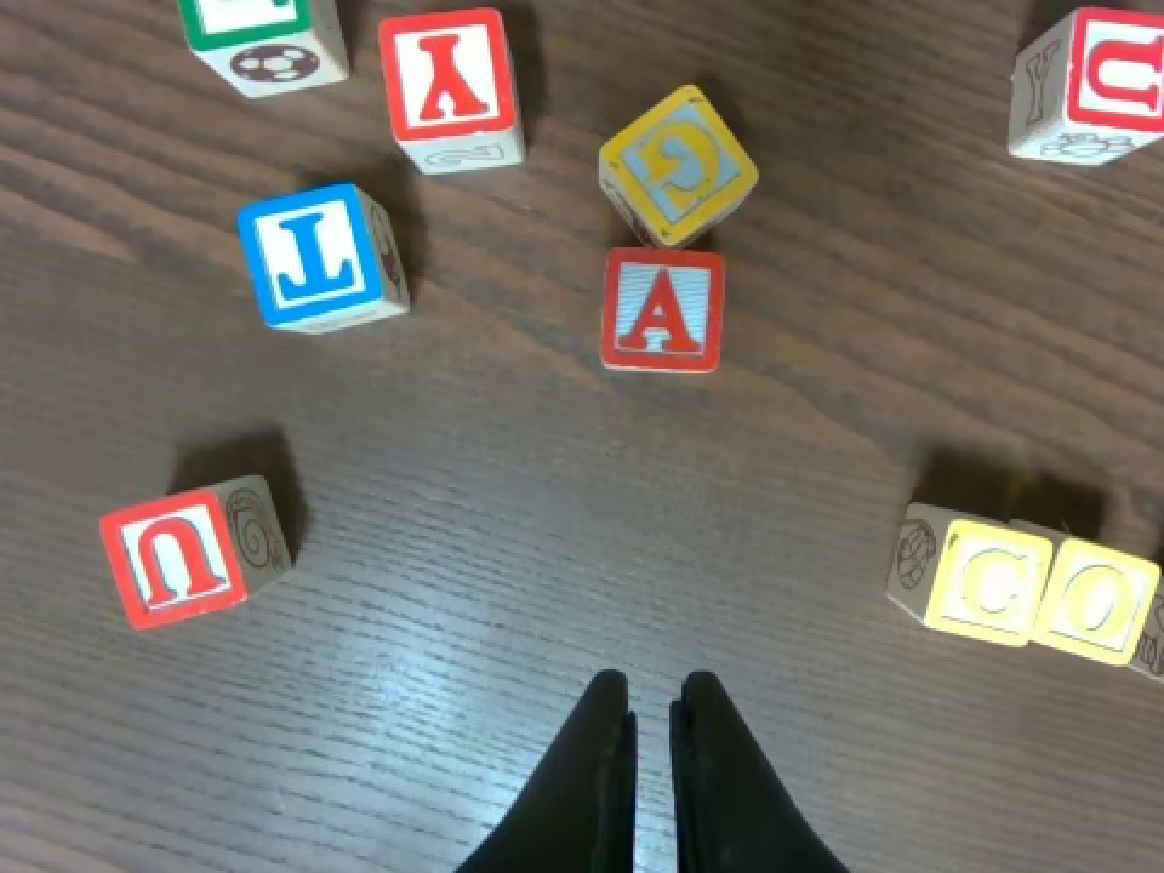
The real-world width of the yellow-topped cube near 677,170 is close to 33 millimetres.
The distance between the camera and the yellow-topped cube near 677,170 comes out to 197 millimetres.
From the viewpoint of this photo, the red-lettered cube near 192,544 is 195 millimetres away.
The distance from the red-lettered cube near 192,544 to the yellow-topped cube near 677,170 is 152 millimetres.
